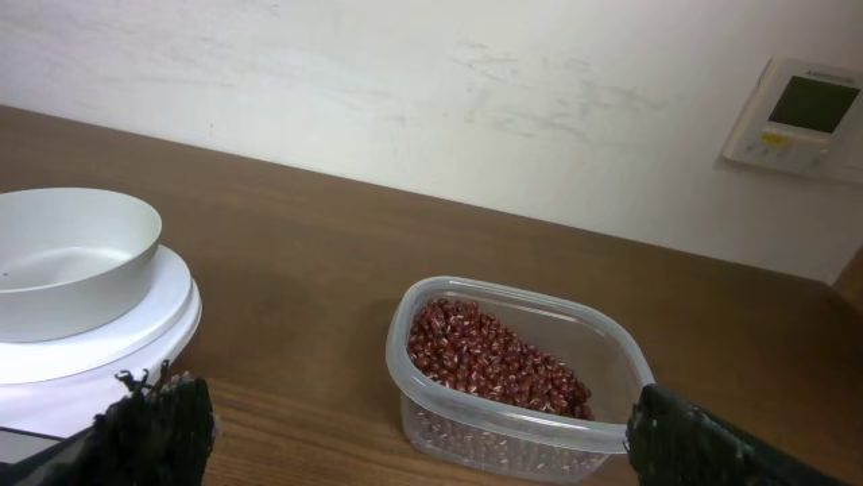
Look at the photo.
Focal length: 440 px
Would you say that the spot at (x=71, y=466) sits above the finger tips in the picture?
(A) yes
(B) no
B
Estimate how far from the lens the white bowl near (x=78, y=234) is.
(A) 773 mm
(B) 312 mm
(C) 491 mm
B
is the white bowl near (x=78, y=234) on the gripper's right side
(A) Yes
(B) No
B
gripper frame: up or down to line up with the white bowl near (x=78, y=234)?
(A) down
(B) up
A
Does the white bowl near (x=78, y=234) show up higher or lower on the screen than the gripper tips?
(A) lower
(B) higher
B
